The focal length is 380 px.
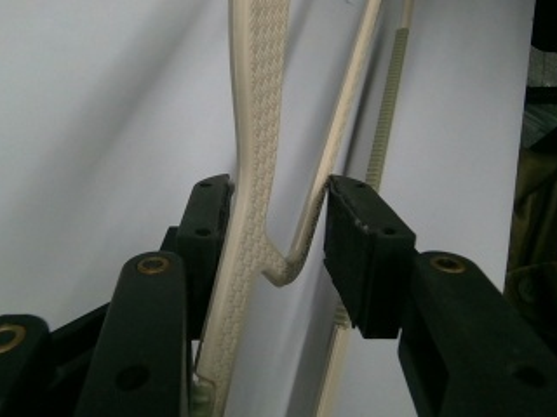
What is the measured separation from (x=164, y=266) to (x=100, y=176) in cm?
8.1

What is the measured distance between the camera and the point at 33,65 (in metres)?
0.14

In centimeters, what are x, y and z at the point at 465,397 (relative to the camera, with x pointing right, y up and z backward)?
(2.6, -2.6, -5.4)

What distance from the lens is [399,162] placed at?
18.5cm

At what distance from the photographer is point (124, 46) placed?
155mm

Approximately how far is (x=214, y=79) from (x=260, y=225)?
4.08 inches

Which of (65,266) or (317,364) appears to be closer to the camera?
(65,266)

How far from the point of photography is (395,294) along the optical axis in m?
0.08

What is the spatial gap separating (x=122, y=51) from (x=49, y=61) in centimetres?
2.8

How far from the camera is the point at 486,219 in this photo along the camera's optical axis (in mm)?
192

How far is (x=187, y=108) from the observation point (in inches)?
6.12

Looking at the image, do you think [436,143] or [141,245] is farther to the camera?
[436,143]

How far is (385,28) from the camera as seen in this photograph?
0.696ft

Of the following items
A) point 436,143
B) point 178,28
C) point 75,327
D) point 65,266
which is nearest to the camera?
point 75,327

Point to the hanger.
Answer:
(256, 131)

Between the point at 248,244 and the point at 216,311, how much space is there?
0.61 inches

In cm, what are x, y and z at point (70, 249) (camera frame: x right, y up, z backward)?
(-7.1, -1.4, -12.5)

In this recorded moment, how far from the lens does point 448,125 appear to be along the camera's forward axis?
204mm
